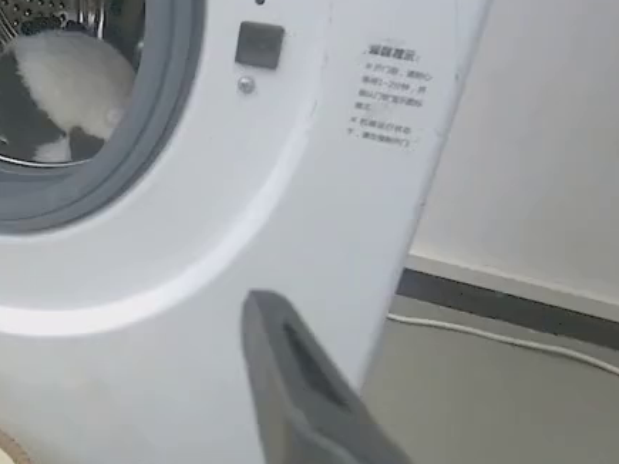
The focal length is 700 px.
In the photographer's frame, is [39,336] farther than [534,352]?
No

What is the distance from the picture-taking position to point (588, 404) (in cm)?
93.5

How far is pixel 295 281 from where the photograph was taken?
1.368 ft

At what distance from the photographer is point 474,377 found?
93.8cm

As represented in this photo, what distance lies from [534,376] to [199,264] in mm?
635

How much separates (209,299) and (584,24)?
1.927 feet

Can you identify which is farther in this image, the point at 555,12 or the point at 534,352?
the point at 534,352

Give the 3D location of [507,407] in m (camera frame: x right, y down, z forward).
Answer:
(0.220, 0.206, 0.901)

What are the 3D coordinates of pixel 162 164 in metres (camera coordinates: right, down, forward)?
(-0.087, -0.042, 0.422)

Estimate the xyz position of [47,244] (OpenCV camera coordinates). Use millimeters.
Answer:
(-180, 7, 468)

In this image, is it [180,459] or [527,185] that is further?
[527,185]

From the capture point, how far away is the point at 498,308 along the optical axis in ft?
3.347

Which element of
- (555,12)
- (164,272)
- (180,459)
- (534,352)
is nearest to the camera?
(164,272)

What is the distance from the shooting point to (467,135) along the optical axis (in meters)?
0.924

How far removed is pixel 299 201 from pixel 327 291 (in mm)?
57

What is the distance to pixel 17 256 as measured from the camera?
47.8 cm

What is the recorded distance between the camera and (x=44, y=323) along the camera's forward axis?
0.489m

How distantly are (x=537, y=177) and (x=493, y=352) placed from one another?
22.4cm

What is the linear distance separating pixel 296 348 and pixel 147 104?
0.326m

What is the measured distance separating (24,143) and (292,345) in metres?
0.609

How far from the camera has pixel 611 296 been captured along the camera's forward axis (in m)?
0.988

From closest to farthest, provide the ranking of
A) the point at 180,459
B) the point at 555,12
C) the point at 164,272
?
the point at 164,272 < the point at 180,459 < the point at 555,12

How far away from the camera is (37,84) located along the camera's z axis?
2.067ft
